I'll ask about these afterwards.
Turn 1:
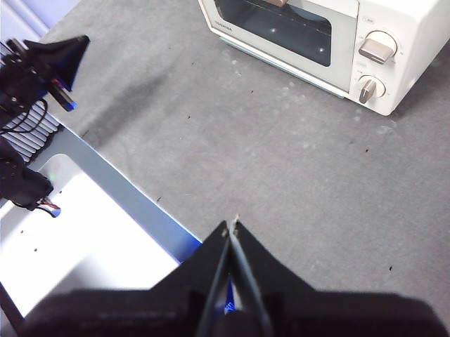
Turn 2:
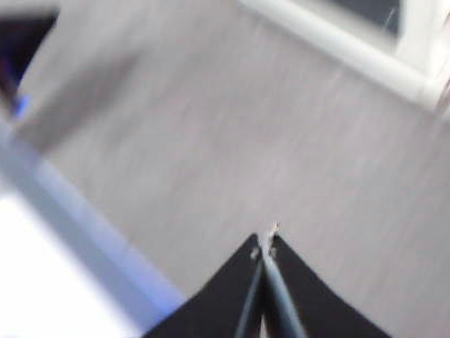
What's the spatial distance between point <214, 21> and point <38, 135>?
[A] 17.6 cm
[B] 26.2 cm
B
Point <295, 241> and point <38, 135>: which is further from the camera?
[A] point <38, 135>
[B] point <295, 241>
A
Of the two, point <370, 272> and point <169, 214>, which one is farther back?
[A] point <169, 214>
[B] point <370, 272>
A
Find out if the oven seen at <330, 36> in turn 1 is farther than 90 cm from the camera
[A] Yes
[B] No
B
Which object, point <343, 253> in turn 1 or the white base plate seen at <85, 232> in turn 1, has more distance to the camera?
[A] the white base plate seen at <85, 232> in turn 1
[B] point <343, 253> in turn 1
A
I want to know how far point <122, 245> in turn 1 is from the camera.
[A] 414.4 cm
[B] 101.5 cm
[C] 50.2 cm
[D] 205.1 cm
C
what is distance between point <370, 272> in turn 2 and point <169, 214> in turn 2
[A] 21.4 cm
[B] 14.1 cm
A
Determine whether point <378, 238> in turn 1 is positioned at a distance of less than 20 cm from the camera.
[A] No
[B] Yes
A
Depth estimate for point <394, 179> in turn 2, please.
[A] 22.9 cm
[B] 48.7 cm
B
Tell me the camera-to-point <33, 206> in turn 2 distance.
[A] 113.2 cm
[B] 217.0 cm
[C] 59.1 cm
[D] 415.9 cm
C
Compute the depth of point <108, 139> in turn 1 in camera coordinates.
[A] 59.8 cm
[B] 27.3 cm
A
